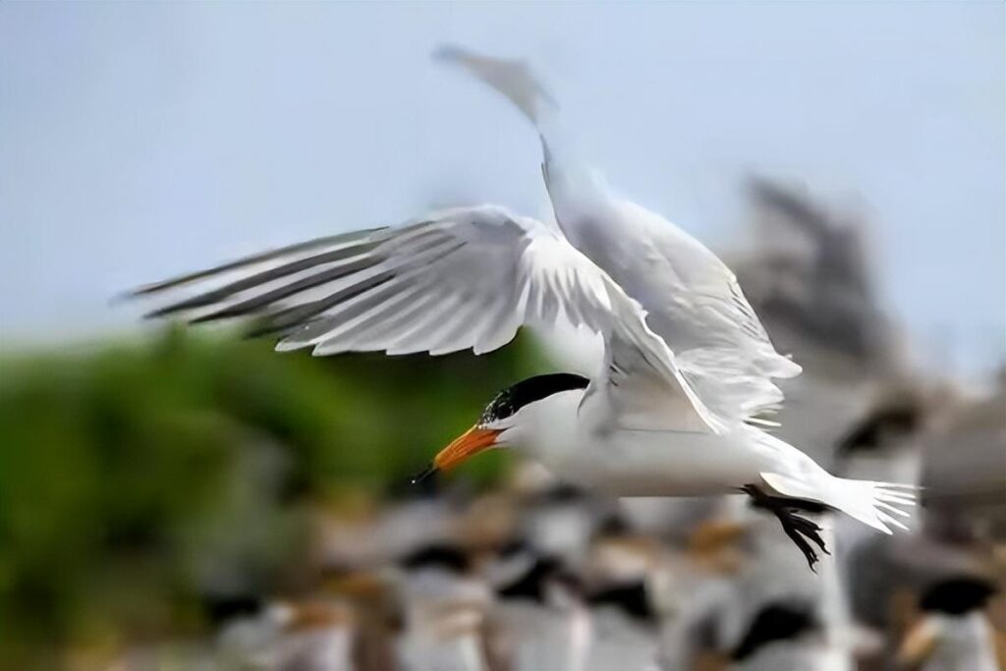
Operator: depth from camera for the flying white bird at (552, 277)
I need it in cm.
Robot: 125 cm
